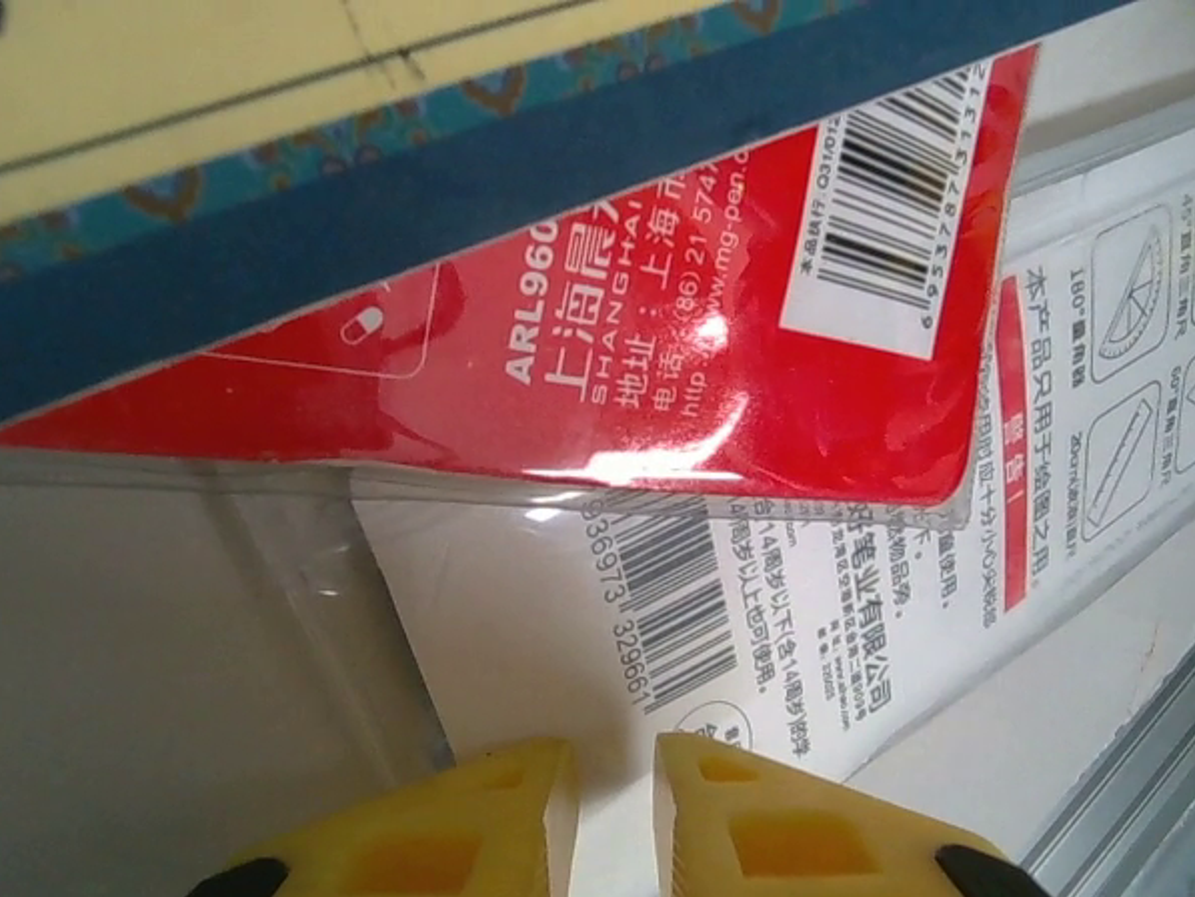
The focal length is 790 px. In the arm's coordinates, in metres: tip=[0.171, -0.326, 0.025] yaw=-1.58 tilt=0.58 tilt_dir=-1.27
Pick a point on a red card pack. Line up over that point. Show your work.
Red card pack: pixel (615, 281)
Where the gripper would land: (582, 746)
Error right in the picture: about -0.004 m
Error up in the picture: about 0.057 m
Picture right, in the arm's axes = (cos(yaw), sin(yaw)) = (cos(-1.58), sin(-1.58)) = (-0.009, -1.000)
Picture up, in the arm's axes = (-sin(yaw), cos(yaw)) = (1.000, -0.009)
Move = error right * picture right + error up * picture up = -0.004 * (-0.009, -1.000) + 0.057 * (1.000, -0.009) = (0.057, 0.003) m
Goal = tip + move = (0.171, -0.326) + (0.057, 0.003) = (0.228, -0.323) m
Distance to move = sqrt(0.057^2 + 0.003^2) = 0.057 m
Lined up before moving (within 0.02 m)? 0.057 >= 0.02, so no
